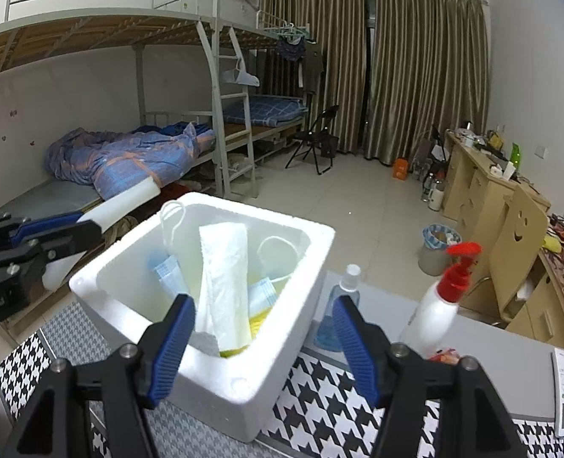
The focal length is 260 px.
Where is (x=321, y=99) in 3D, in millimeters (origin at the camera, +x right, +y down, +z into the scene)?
(574, -1819, 3325)

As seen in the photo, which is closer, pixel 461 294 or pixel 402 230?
pixel 461 294

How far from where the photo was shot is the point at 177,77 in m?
2.326

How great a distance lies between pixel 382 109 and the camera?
3.047 meters

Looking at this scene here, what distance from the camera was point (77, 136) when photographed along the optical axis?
1.414m

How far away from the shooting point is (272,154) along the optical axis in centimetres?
328.2

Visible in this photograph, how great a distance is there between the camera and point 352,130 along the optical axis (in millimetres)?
3383

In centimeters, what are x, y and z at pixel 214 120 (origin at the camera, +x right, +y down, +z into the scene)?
(-48.9, -80.9, 177.5)

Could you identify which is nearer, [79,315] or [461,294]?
[461,294]

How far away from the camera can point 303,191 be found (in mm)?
2429

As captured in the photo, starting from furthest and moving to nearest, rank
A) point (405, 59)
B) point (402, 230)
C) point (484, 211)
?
1. point (405, 59)
2. point (402, 230)
3. point (484, 211)

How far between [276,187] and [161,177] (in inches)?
52.81

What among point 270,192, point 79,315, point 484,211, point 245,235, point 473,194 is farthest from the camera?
point 270,192

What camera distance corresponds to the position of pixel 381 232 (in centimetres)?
192.5

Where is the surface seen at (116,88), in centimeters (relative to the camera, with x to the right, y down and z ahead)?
(-145.8, -127.9, 173.3)

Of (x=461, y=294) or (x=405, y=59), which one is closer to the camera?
(x=461, y=294)

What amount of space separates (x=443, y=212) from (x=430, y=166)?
676 mm

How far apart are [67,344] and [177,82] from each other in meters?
2.878

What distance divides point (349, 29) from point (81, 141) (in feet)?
11.065

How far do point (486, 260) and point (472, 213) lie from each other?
519mm

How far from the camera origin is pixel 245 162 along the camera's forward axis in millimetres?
2141

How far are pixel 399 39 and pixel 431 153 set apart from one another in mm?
1567

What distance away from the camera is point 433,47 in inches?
90.33
